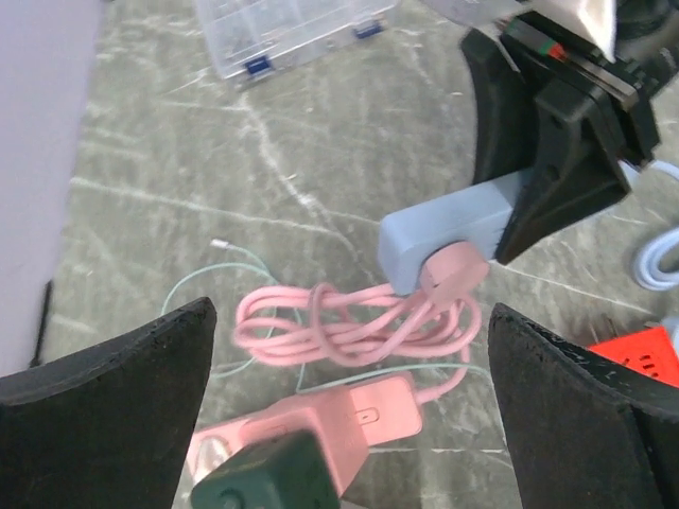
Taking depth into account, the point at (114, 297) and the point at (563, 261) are 0.44 m apart.
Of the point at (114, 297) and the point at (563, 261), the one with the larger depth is the point at (114, 297).
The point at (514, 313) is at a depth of 0.13 m.
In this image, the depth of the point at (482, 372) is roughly 0.38 m.
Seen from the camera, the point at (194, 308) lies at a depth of 0.14 m.
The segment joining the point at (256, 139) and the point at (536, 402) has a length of 0.44 m.
